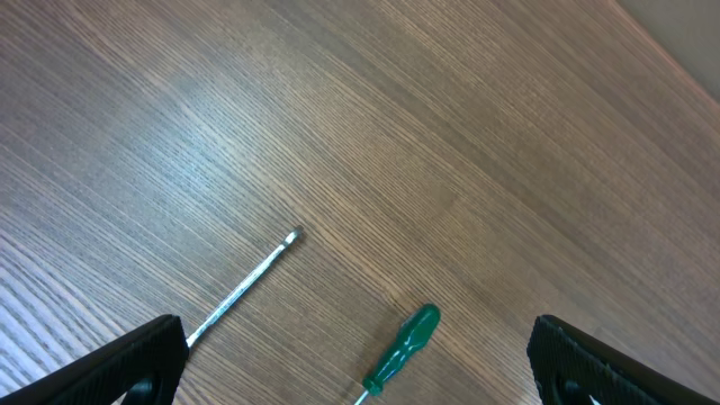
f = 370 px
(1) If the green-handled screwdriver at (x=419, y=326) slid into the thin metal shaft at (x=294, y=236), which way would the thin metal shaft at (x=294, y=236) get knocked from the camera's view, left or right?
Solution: left
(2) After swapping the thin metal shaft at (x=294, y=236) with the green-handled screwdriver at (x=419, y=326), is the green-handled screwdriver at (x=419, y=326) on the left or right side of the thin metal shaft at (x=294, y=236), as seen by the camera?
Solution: left
